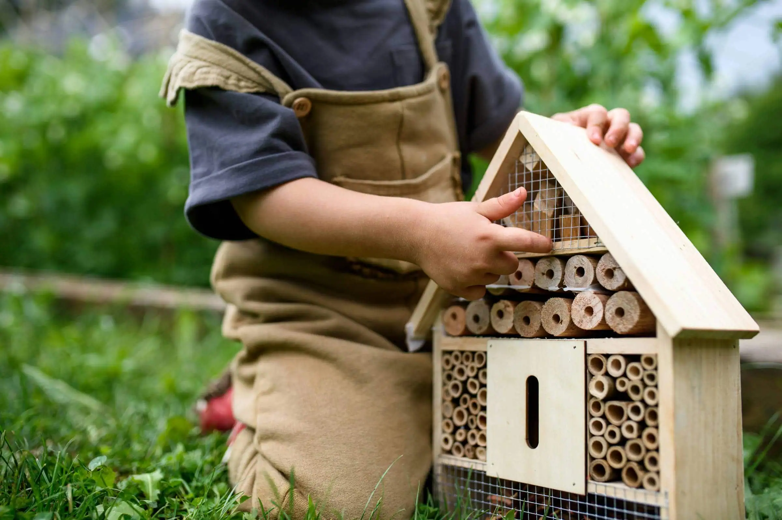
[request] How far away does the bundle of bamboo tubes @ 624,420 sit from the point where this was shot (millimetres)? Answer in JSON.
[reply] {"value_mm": 926}
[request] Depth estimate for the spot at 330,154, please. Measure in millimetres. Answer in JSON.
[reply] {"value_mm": 1160}
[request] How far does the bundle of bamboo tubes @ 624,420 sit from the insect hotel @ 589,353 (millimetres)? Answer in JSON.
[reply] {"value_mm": 68}
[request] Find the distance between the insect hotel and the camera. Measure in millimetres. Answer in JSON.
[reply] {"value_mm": 949}
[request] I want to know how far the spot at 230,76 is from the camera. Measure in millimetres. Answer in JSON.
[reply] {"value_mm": 1095}
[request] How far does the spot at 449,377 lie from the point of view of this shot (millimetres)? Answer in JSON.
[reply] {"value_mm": 1096}
